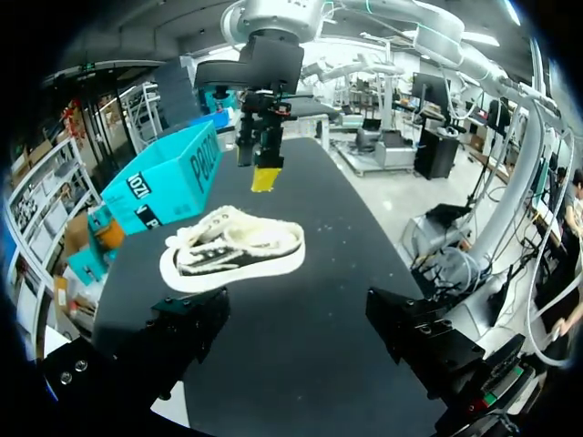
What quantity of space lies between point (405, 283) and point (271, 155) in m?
0.272

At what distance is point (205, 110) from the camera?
1510 mm

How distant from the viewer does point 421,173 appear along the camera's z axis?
1838 mm

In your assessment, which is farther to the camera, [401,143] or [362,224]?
[401,143]

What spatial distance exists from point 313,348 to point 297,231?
17.8 centimetres

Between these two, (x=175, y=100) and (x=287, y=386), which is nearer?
(x=287, y=386)

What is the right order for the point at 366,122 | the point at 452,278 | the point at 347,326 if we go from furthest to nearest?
the point at 366,122 > the point at 452,278 > the point at 347,326

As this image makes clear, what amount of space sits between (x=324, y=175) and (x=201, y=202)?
13.16 inches

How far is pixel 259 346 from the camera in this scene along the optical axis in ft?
0.719

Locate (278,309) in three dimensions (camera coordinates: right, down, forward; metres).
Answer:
(-0.027, 0.124, 0.260)

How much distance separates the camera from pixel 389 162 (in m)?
1.786

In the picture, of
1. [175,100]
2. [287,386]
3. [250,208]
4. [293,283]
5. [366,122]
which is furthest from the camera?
[366,122]

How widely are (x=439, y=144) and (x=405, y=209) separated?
0.892 m

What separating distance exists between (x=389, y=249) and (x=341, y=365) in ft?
0.701

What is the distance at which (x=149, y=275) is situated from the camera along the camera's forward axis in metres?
0.309

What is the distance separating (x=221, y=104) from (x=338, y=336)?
6.709 ft

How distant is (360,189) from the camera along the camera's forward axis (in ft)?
5.590

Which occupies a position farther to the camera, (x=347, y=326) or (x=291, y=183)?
(x=291, y=183)

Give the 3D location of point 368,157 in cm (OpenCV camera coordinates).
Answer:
(81.8, -76.7, 201.4)

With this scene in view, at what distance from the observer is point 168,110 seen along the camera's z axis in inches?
49.73

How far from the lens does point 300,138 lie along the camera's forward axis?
0.765 m

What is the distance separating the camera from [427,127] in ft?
5.254

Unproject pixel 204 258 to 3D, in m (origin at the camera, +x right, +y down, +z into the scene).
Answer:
(-0.131, 0.048, 0.248)
